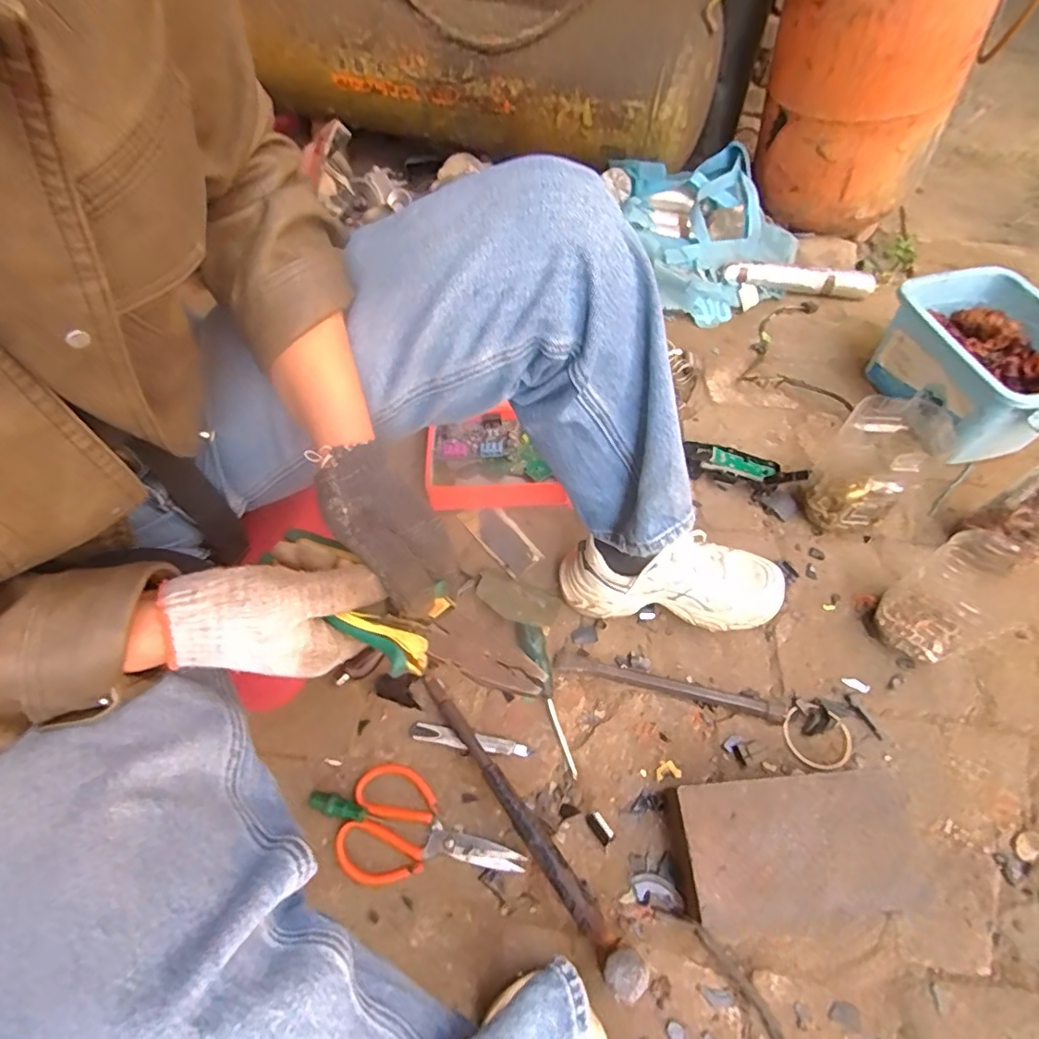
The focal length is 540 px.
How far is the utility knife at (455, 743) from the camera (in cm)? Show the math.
Edges: (409, 729), (530, 755)
Actual span parallel to the image plane ≈ 14.1 cm
Span in pixels = √((530 - 409)² + (755 - 729)²) = 124 px
Distance from the camera = focal length · actual span / span in pixels = 540 · 14.1 / 124 = 61.4 cm
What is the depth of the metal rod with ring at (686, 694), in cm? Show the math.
Edges: (563, 652), (848, 766)
Actual span parallel to the image plane ≈ 35.5 cm
Span in pixels = √((848 - 563)² + (766 - 652)²) = 307 px
Distance from the camera = focal length · actual span / span in pixels = 540 · 35.5 / 307 = 62.4 cm
